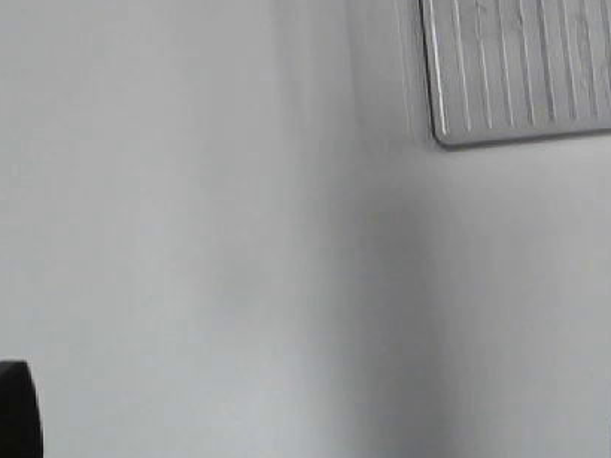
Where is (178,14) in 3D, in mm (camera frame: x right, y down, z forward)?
(-64, -109, 373)

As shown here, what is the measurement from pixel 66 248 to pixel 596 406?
274mm

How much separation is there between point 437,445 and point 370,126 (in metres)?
0.16

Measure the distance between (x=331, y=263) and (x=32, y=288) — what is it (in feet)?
0.48

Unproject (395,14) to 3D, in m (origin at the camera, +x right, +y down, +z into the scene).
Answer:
(0.046, -0.110, 0.374)

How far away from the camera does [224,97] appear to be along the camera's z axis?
0.37 m

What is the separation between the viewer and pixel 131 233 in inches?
14.53

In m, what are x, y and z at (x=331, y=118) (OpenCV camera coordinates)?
(0.013, -0.056, 0.372)

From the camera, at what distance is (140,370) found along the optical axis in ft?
1.20

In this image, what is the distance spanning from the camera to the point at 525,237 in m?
0.37

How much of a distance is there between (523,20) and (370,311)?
0.17m

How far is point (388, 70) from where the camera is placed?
1.223 ft

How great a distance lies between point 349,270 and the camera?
14.52 inches

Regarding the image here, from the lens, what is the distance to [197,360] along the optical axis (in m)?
0.37

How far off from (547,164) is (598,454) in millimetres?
146

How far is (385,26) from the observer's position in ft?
1.23

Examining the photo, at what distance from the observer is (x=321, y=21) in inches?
14.71

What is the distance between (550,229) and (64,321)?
24.6cm
